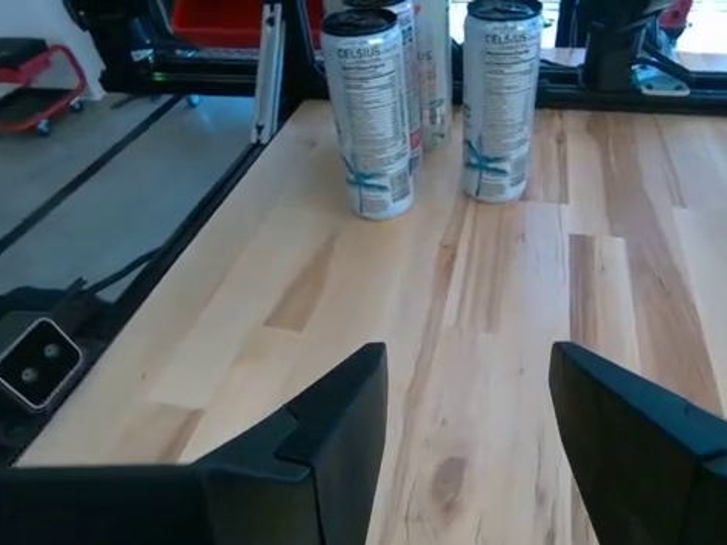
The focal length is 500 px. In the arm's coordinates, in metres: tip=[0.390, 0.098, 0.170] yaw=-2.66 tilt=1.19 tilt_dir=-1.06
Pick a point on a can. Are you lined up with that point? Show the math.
Can: pixel (503, 23)
Where the gripper would land if it went straight down: below the picture
Error right in the picture ≈ 0.037 m
Error up in the picture ≈ 0.292 m
Picture right, in the arm's axes = (cos(yaw), sin(yaw)) = (cos(-2.66), sin(-2.66)) = (-0.886, -0.463)
Picture up, in the arm's axes = (-sin(yaw), cos(yaw)) = (0.463, -0.886)
Move = error right · picture right + error up · picture up = 0.037 · (-0.886, -0.463) + 0.292 · (0.463, -0.886) = (0.102, -0.276) m
Goal = tip + move = (0.390, 0.098) + (0.102, -0.276) = (0.492, -0.178) m
Distance to move = √(0.102² + (-0.276)²) = 0.294 m
Lined up (within 0.02 m)? 0.294 ≥ 0.02, so no
